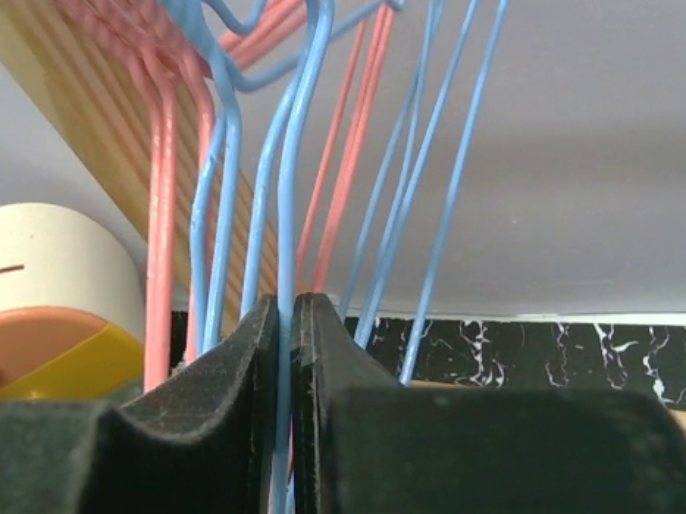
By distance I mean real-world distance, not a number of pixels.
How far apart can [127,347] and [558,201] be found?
1.386 feet

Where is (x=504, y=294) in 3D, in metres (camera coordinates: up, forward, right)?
(-0.038, 0.606, 0.167)

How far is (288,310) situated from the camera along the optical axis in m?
0.134

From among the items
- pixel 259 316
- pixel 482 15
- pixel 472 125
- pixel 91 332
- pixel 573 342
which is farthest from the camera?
pixel 573 342

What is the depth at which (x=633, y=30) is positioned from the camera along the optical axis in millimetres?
363

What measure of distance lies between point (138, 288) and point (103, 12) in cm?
56.2

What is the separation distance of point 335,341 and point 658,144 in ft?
1.348

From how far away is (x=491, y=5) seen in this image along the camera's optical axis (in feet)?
1.207

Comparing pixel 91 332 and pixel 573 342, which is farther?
pixel 573 342

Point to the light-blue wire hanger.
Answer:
[288,181]

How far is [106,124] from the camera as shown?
0.160 meters

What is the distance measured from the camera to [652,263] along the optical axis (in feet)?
1.739

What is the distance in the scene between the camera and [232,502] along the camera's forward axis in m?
0.073

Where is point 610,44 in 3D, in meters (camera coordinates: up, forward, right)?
(0.138, 0.374, 0.173)

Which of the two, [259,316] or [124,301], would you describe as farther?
[124,301]

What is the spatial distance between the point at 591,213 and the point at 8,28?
0.465 meters

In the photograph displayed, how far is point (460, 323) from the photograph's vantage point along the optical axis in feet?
2.052

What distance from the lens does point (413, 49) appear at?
404mm
